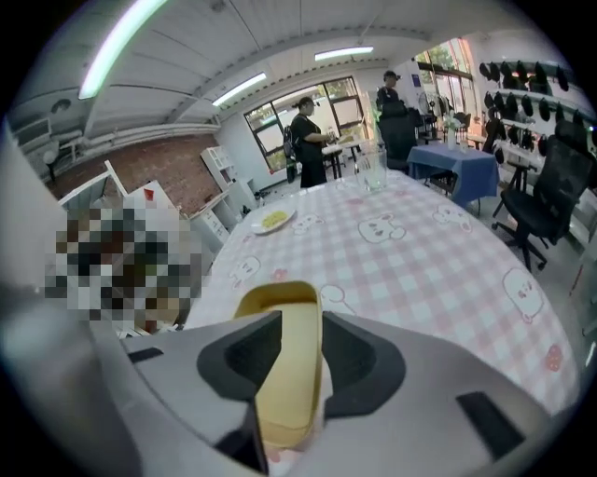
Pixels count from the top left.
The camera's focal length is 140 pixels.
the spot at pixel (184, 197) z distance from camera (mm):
2369
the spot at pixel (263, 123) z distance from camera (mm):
3750
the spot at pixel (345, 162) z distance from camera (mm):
4067
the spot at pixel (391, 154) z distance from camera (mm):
1515
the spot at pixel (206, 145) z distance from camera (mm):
3201
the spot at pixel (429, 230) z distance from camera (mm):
224
